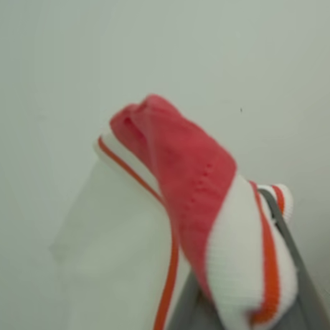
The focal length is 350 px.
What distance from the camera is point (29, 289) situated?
649mm

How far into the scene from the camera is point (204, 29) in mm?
633

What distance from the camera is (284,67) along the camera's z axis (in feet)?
2.322

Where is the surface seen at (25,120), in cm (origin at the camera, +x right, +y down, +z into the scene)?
(-20.6, -6.7, 58.1)

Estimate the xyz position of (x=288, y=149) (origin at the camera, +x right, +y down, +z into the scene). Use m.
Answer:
(0.281, -0.036, 0.764)

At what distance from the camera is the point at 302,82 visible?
2.398 feet

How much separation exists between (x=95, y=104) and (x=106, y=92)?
0.026 meters

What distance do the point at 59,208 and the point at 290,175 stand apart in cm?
49.4

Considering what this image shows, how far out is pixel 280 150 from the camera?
75.9cm

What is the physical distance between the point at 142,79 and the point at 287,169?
38.8cm

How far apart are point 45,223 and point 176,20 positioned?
408mm

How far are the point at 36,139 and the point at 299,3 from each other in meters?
0.556

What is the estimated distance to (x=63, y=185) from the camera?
2.047 ft

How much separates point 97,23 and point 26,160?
23.9 centimetres

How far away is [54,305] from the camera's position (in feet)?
2.201

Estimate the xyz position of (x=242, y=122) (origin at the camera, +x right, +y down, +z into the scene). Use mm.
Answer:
(160, -88, 707)

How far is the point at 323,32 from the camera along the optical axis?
716mm

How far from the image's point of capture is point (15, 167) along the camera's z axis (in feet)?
1.946
